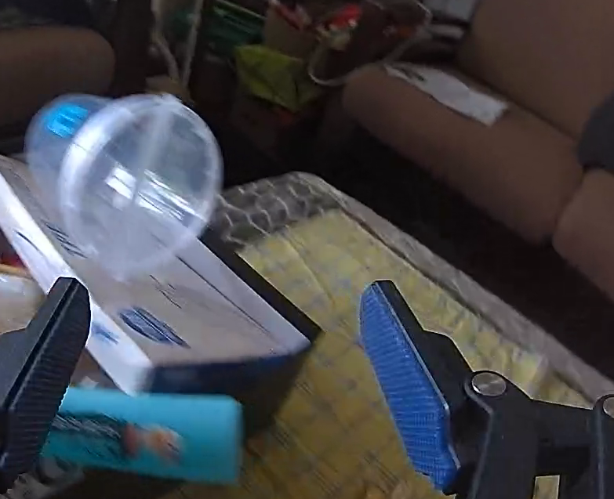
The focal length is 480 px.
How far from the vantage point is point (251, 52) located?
1366mm

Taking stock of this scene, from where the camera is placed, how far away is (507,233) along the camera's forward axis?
101.5cm

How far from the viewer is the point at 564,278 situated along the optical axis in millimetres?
952

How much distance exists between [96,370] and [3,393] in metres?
0.183

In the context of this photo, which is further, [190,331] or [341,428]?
[341,428]

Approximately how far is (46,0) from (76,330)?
946 mm

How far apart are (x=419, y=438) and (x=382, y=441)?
0.315 meters

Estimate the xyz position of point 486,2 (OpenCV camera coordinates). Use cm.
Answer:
(64.1, -78.6, 140.4)

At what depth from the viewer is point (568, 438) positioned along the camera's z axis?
0.078 m

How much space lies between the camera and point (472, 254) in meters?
1.089

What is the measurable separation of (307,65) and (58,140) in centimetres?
112.9

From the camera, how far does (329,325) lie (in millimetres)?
465

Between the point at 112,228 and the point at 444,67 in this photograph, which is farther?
the point at 444,67

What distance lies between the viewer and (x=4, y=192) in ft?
0.930

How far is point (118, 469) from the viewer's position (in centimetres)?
19.8

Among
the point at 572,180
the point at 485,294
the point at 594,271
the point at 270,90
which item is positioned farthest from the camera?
the point at 270,90

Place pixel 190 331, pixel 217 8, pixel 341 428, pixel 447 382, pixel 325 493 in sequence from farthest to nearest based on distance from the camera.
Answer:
pixel 217 8 → pixel 341 428 → pixel 325 493 → pixel 190 331 → pixel 447 382

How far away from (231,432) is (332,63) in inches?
48.70

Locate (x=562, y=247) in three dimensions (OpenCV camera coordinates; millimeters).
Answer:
(550, 18, 940)

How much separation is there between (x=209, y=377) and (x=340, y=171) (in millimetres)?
1109

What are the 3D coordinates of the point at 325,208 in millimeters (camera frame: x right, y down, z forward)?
(23, -52, 619)

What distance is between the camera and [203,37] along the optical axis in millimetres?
1302

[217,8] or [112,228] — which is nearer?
[112,228]
